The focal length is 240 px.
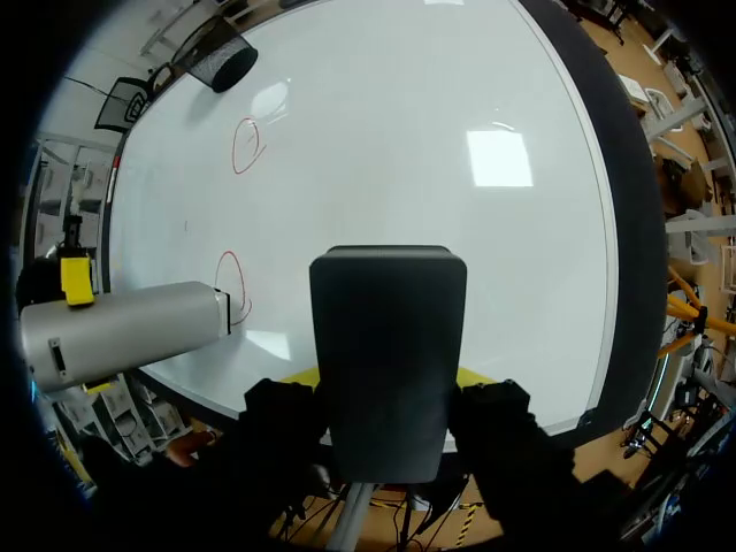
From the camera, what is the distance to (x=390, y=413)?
3.16 inches

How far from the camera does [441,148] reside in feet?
0.541

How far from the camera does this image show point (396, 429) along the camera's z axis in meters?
0.081

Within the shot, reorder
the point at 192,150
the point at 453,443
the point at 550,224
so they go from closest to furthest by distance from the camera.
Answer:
the point at 550,224
the point at 453,443
the point at 192,150

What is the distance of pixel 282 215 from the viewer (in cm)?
19.1

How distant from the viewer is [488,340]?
17.0 cm

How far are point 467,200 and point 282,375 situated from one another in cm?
22.3

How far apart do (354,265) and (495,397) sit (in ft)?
0.223

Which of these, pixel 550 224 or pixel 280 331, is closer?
pixel 550 224

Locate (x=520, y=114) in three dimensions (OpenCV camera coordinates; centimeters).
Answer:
(11.9, -14.0, 14.9)

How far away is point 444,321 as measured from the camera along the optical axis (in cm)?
7.5

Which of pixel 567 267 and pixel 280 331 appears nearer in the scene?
pixel 567 267

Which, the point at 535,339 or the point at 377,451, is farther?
the point at 535,339

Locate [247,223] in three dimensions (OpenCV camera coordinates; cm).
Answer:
(-12.6, -4.9, 19.9)

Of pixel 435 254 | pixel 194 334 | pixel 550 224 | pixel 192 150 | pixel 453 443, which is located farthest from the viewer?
pixel 192 150

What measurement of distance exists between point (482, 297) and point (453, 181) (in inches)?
3.50

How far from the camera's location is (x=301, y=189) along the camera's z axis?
0.612 ft

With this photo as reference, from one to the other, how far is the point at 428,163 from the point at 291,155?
120 mm

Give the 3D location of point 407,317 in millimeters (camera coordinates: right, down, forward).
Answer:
(8, 13, 74)

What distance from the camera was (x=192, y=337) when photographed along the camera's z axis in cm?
13.1

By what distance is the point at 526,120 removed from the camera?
14.8 centimetres

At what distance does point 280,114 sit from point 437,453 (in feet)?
0.950

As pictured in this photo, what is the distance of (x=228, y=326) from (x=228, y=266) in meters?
0.069
